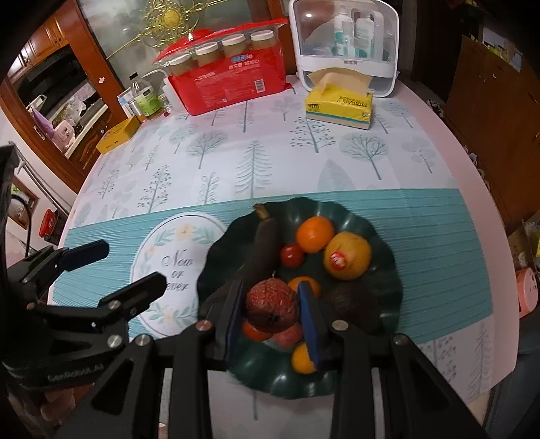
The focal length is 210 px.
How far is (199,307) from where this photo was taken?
0.223 m

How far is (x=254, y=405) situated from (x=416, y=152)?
0.479 m

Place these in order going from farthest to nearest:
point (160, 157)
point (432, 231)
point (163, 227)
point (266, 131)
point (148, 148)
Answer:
point (148, 148) → point (160, 157) → point (266, 131) → point (163, 227) → point (432, 231)

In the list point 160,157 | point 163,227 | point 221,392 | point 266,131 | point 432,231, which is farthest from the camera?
point 160,157

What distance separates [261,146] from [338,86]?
0.198 m

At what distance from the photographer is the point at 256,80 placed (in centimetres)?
41.0

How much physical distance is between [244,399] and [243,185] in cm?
31.0

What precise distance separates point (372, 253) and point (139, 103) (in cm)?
75.9

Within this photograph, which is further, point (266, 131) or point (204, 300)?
point (266, 131)

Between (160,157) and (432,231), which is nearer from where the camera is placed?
(432,231)

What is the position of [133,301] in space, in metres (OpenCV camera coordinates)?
(-0.078, 0.039, 0.093)

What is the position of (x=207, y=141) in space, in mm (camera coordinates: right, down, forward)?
(-139, -199, 405)

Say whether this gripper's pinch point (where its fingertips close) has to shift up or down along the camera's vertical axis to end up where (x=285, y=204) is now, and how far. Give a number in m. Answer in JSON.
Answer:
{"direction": "up", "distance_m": 0.072}

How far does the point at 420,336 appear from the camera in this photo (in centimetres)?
17.8

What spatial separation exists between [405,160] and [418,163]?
0.027 meters

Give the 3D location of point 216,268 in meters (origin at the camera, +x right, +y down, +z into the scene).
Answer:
(-0.068, 0.045, 0.246)

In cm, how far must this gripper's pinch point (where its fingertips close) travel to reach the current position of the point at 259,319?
2.6

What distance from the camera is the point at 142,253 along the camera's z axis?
303 mm

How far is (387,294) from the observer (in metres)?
0.192

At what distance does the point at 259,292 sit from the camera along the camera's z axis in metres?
0.112

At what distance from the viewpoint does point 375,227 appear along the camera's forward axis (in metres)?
0.254

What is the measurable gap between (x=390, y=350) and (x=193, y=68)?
56.5 centimetres

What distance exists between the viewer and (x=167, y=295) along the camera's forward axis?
262 mm

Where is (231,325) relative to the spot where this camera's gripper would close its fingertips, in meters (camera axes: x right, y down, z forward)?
(-0.019, 0.004, -0.046)

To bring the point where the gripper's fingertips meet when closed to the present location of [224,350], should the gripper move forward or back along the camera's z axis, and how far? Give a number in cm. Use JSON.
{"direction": "back", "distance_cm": 6.0}

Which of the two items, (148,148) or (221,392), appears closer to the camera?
(221,392)

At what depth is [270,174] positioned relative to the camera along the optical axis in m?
0.326
